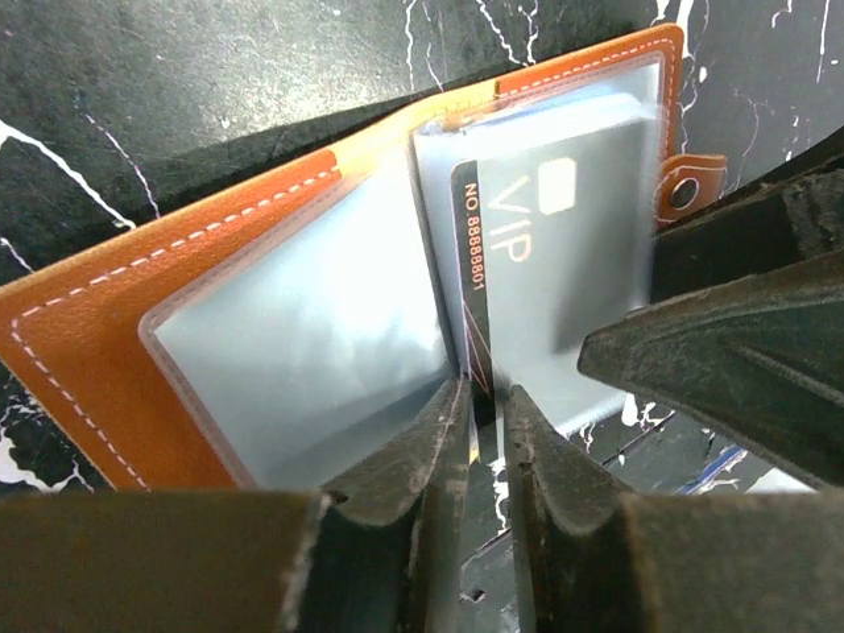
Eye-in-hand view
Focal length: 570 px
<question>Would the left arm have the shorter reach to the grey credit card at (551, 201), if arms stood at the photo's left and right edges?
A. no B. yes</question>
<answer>A. no</answer>
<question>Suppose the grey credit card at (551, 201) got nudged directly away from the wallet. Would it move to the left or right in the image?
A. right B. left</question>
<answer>A. right</answer>
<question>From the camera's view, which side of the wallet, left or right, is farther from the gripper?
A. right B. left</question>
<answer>B. left</answer>
